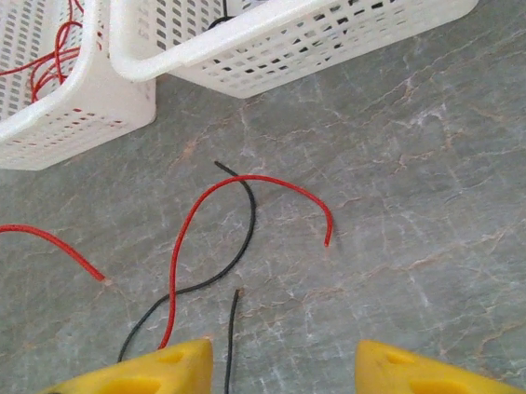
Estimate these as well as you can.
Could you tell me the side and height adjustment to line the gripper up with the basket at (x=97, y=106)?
15.5 cm to the left, then 2.7 cm up
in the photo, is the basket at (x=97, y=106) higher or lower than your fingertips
higher
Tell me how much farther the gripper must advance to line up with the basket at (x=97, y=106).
24.1 cm
